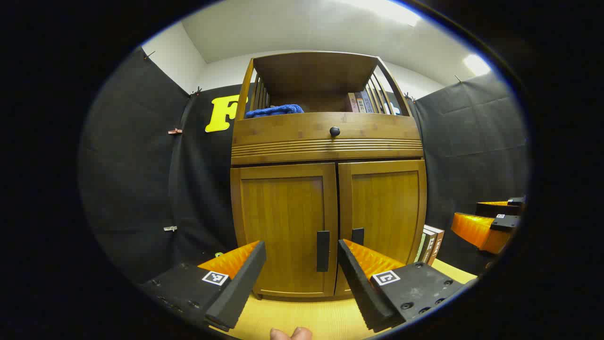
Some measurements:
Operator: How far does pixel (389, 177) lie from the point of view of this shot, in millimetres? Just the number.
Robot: 351
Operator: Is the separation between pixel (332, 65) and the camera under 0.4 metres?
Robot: No
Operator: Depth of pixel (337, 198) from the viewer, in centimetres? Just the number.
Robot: 36.1
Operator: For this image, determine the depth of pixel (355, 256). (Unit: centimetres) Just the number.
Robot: 10.3
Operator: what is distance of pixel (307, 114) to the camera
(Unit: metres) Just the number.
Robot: 0.386
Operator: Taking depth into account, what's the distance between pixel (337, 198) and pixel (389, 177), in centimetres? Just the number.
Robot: 15.6
